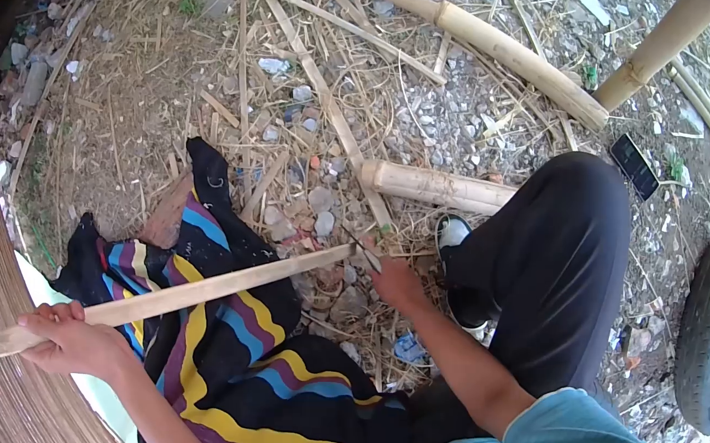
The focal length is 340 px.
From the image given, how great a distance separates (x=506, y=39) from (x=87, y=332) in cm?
89.9

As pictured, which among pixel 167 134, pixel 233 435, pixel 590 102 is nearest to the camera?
pixel 233 435

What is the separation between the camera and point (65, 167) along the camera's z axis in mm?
883

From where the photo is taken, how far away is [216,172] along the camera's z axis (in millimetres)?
752

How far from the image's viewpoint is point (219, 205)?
735 millimetres

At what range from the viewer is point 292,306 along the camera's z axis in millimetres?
703

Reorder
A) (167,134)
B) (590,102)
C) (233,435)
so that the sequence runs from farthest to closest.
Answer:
(167,134), (590,102), (233,435)

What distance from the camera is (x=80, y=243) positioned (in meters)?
0.834

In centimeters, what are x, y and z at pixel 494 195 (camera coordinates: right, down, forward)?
(28.2, -5.5, 63.3)

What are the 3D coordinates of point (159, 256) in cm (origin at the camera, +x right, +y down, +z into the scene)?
(-51.9, 9.1, 78.5)

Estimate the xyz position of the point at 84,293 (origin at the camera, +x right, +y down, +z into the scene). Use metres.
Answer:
(-0.832, 0.219, 0.774)

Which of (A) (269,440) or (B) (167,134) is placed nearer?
(A) (269,440)

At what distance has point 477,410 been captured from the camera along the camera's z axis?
0.325m

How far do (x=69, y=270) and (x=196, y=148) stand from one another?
2.038 feet

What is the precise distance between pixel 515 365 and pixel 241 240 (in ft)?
2.035

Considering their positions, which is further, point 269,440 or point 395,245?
point 395,245

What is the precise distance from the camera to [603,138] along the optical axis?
67.3 centimetres

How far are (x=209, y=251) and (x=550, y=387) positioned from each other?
0.722m

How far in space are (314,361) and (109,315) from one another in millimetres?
409

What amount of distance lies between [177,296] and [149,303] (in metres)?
0.039

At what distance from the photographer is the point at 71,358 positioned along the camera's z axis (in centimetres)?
19.9

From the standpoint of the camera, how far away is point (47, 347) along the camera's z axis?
19.3cm
